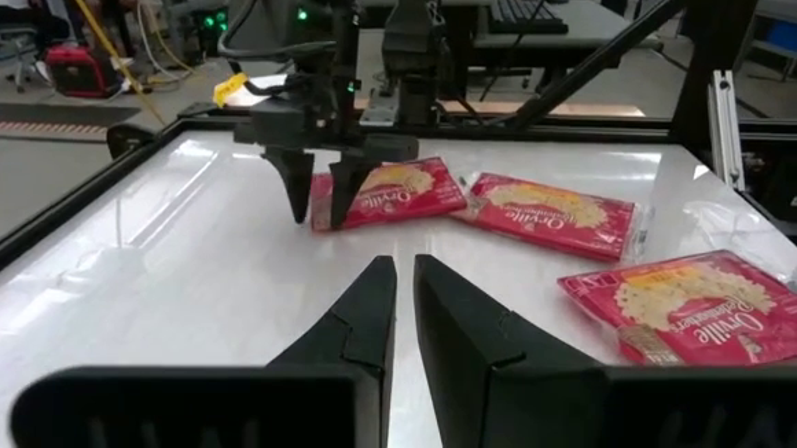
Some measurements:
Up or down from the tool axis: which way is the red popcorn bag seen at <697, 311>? down
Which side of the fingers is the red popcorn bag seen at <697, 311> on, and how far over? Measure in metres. right: 0.228 metres
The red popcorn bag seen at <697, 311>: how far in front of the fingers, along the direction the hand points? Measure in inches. about 6.9 inches
